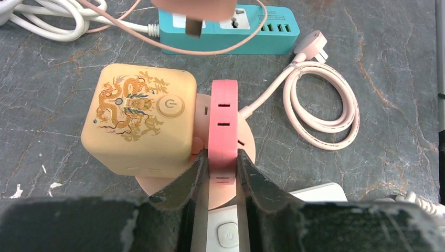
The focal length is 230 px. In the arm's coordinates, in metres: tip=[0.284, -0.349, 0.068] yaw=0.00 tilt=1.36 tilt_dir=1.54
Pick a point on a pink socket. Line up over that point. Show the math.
Pink socket: at (224, 123)
Spot straight below the gripper: (222, 155)
Gap right in the picture: about -0.003 m
Gap up in the picture: about 0.010 m
Picture right, in the arm's axes = (cos(yaw), sin(yaw)) = (cos(0.00), sin(0.00)) = (1.000, 0.000)
Picture up, in the arm's axes = (-sin(yaw), cos(yaw)) = (0.000, 1.000)
Move = gap right * picture right + gap up * picture up = -0.003 * (1.000, 0.000) + 0.010 * (0.000, 1.000) = (-0.003, 0.010) m
Goal = tip + move = (0.284, -0.349) + (-0.003, 0.010) = (0.281, -0.339) m
Distance to move = sqrt((-0.003)^2 + 0.010^2) = 0.010 m
Lined up already (within 0.02 m)? 0.010 < 0.02, so yes
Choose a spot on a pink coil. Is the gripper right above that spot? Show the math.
Pink coil: at (350, 108)
Spot straight below the gripper: (222, 155)
Gap right in the picture: about 0.149 m
Gap up in the picture: about 0.080 m
Picture right, in the arm's axes = (cos(yaw), sin(yaw)) = (cos(0.00), sin(0.00)) = (1.000, 0.000)
Picture up, in the arm's axes = (-sin(yaw), cos(yaw)) = (0.000, 1.000)
Move = gap right * picture right + gap up * picture up = 0.149 * (1.000, 0.000) + 0.080 * (0.000, 1.000) = (0.149, 0.080) m
Goal = tip + move = (0.284, -0.349) + (0.149, 0.080) = (0.433, -0.269) m
Distance to move = sqrt(0.149^2 + 0.080^2) = 0.169 m
Lined up (within 0.02 m)? 0.169 >= 0.02, so no
